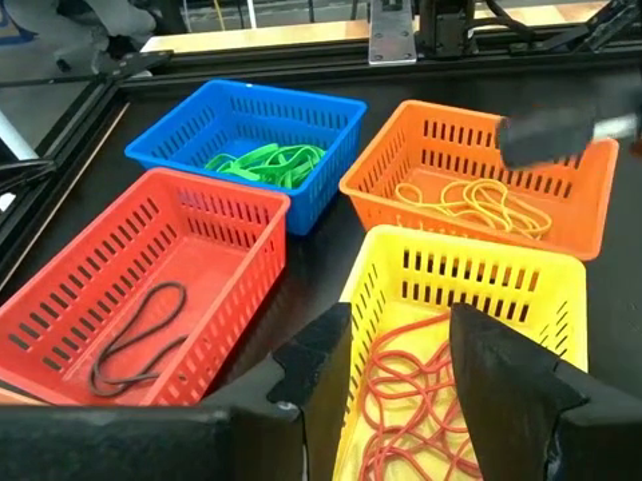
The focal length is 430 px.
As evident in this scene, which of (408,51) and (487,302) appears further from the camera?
(408,51)

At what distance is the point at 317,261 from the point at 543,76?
0.316 metres

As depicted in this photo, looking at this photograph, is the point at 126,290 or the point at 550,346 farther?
the point at 126,290

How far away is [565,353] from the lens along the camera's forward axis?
18.6 centimetres

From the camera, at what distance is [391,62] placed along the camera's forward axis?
1.495ft

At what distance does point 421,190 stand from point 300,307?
0.133 m

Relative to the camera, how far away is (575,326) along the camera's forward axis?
0.183 meters

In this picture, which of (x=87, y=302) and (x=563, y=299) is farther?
(x=87, y=302)

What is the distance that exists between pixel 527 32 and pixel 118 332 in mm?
478

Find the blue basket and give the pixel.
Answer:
(254, 140)

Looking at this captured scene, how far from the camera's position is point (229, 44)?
0.577 metres

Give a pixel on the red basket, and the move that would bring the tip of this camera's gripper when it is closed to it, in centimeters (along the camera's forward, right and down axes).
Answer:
[121, 289], offset (19.3, -15.3, 1.2)

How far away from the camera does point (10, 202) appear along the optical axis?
15.39 inches

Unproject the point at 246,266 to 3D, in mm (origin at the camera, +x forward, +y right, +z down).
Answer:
(241, -40, 14)

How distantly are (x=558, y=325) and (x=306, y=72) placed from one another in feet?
1.225

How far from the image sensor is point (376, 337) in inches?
9.94

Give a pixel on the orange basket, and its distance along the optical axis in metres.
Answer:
[482, 174], 0.330 metres

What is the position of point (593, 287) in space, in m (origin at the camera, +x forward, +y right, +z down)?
(0.257, 0.173, 0.030)

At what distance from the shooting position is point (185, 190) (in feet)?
1.016

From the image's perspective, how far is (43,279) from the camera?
26.0 cm
